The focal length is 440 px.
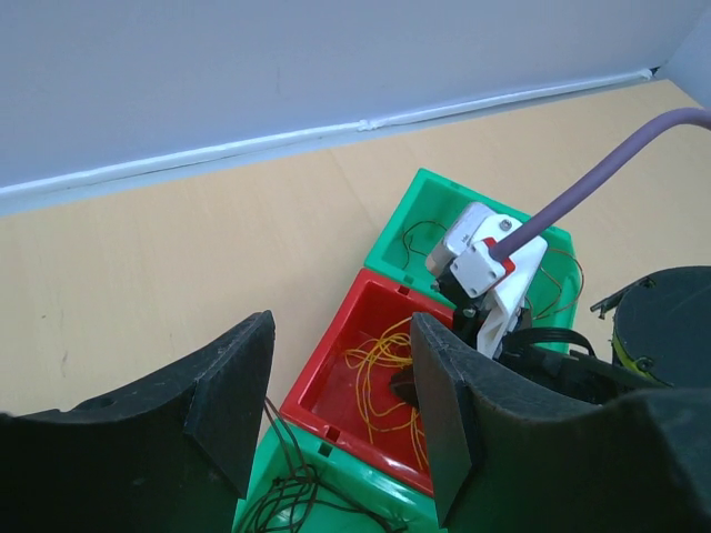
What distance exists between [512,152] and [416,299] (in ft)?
1.052

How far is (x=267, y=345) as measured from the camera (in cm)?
14.5

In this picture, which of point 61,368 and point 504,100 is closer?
point 61,368

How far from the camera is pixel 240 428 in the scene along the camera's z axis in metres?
0.112

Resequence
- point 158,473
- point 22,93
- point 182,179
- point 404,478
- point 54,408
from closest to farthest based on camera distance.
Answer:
point 158,473, point 404,478, point 54,408, point 22,93, point 182,179

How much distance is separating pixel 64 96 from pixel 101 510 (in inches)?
16.16

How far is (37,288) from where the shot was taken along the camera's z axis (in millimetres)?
354

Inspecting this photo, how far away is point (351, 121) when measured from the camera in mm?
525

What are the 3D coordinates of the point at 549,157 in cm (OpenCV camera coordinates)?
(23.9, -14.5, 54.3)

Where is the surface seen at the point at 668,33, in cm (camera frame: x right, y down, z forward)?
(47.3, -36.5, 65.7)

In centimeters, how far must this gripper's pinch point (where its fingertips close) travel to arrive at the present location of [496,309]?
10.0

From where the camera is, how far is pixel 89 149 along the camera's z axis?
40.8cm

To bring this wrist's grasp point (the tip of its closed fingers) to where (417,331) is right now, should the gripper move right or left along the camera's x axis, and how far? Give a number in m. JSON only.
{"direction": "right", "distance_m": 0.024}

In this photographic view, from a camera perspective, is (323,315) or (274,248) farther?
(274,248)

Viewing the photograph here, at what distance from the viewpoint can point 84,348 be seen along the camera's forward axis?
33.4 cm

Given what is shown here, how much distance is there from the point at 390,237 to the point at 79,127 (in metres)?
0.300

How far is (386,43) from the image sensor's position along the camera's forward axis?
456mm

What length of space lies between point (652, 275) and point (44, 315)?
407 millimetres

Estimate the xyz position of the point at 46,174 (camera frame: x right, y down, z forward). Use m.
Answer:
(-0.298, -0.093, 0.410)

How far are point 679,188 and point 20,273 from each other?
0.724 m

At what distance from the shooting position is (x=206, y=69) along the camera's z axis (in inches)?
15.55

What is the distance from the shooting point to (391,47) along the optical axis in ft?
1.517

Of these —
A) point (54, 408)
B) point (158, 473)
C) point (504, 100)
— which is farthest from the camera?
point (504, 100)

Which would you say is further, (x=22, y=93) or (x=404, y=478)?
(x=22, y=93)

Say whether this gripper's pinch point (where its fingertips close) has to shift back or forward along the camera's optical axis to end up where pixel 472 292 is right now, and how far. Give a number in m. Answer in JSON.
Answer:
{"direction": "forward", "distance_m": 0.059}

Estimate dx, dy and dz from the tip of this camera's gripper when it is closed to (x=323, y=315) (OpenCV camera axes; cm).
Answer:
(-2.4, 2.1, 22.9)

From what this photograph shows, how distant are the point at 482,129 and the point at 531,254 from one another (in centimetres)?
39.3
